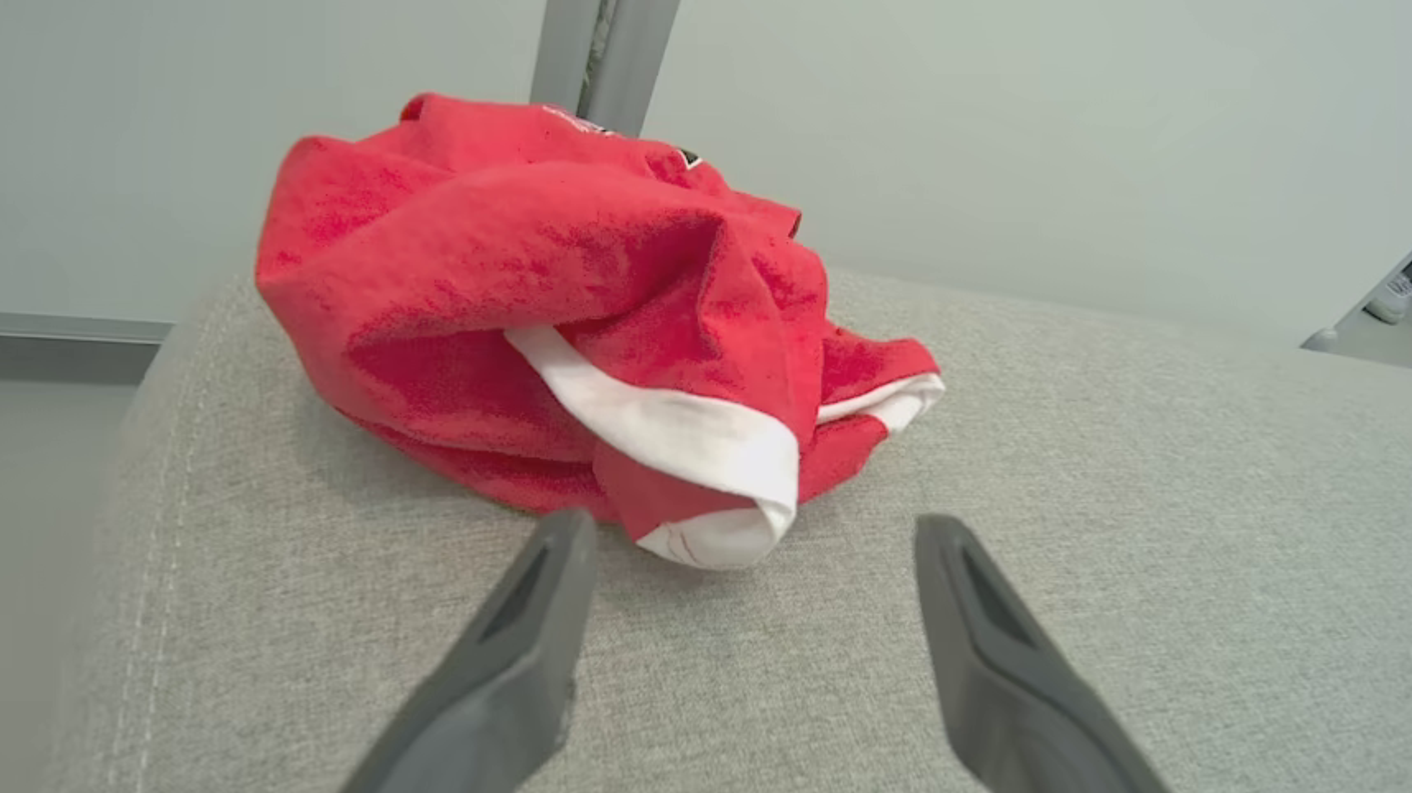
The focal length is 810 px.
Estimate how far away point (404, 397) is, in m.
0.175
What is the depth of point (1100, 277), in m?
0.810
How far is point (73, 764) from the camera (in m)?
0.172
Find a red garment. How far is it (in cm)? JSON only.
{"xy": [545, 300], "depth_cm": 15.7}
